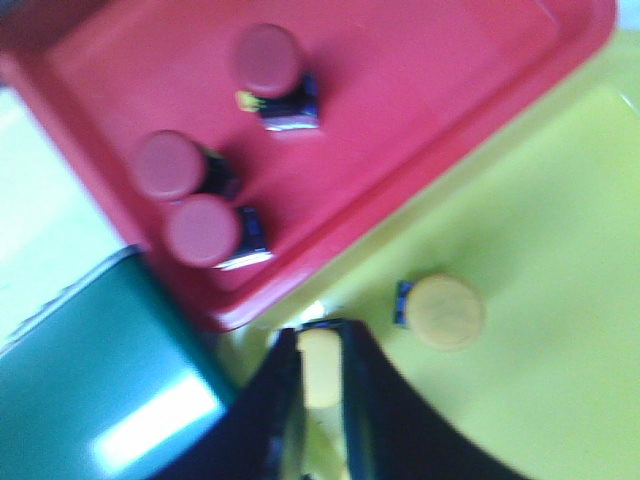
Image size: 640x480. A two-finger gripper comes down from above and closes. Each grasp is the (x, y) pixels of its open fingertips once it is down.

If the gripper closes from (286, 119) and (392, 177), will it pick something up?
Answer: No

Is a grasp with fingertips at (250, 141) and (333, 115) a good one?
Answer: No

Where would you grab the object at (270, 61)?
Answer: [[230, 102], [323, 59]]

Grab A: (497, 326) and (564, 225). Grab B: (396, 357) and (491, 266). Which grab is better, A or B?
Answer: B

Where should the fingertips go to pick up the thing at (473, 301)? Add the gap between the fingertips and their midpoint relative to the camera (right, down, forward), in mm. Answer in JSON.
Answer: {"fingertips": [[414, 356], [458, 258]], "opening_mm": 59, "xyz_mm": [66, 44, 273]}

